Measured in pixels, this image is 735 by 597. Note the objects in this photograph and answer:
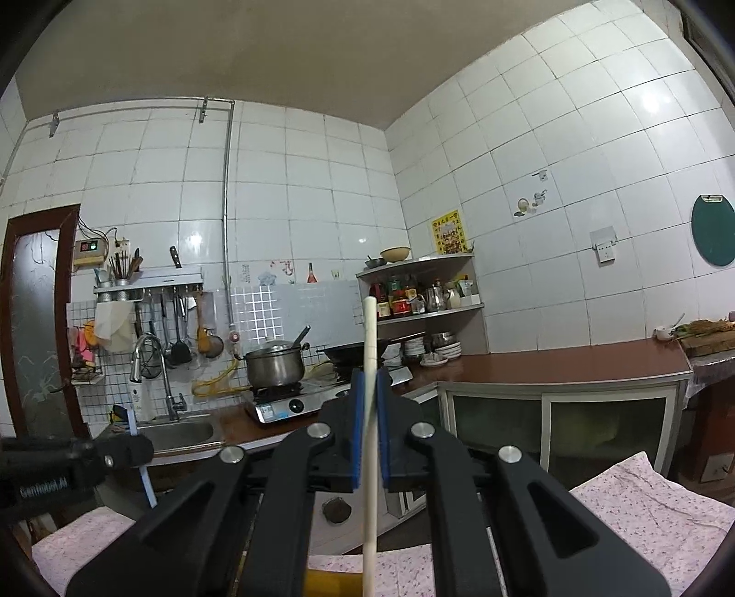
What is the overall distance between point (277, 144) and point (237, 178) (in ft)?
1.34

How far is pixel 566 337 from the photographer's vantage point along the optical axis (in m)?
1.24

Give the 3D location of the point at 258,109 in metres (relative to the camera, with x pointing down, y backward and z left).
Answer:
(-1.381, -1.574, 0.789)

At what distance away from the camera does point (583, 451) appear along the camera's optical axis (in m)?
0.71

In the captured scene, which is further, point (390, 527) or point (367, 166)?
point (367, 166)

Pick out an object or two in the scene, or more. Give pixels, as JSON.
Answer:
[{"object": "long cream stick-like utensil", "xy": [370, 482]}]

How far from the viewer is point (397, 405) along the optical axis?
9.2 cm

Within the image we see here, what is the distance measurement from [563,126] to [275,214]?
1769mm

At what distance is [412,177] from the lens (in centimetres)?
206.5

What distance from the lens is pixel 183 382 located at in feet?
3.56

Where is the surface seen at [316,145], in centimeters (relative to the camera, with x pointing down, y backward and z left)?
(-113.3, -181.6, 37.5)

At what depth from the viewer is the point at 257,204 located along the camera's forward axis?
1508 millimetres

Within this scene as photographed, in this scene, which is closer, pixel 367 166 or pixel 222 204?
pixel 222 204

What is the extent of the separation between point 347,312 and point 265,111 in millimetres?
1559

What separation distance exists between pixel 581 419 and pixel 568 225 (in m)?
0.98

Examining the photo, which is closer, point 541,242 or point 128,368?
point 128,368

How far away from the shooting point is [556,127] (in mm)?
1094

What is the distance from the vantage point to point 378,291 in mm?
1789
